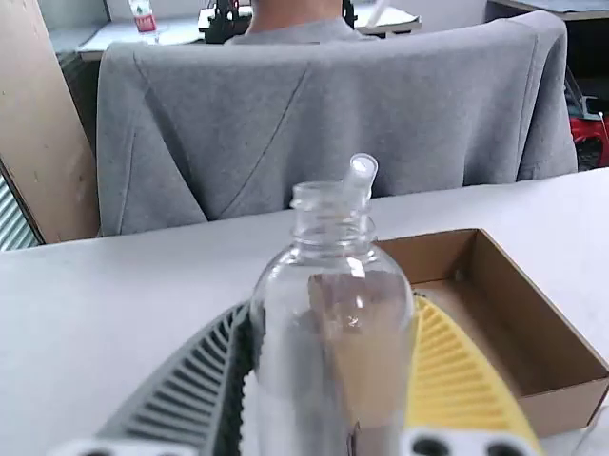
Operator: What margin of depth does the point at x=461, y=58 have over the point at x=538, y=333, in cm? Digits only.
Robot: 15.2
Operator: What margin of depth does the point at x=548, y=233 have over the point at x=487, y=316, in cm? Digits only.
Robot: 10.1
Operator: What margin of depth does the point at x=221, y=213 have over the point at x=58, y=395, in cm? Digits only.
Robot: 22.6
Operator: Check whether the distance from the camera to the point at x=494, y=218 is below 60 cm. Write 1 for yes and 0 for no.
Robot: 1
